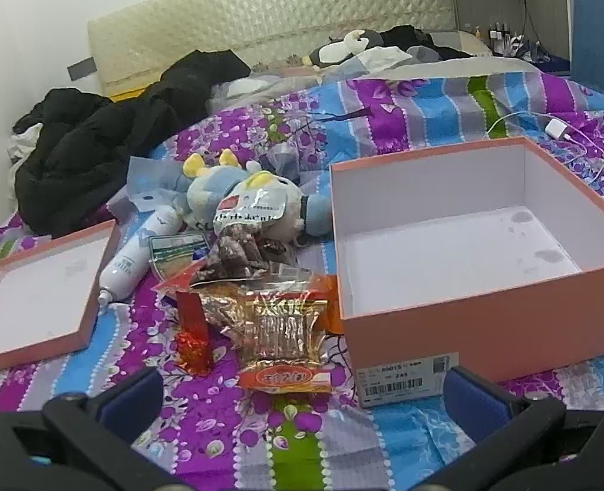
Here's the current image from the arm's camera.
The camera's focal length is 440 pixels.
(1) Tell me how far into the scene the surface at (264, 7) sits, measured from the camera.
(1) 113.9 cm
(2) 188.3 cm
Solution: (2) 188.3 cm
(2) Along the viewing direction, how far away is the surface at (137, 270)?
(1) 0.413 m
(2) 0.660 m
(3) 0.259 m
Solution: (2) 0.660 m
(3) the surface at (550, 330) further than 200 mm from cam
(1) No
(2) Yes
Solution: (2) Yes
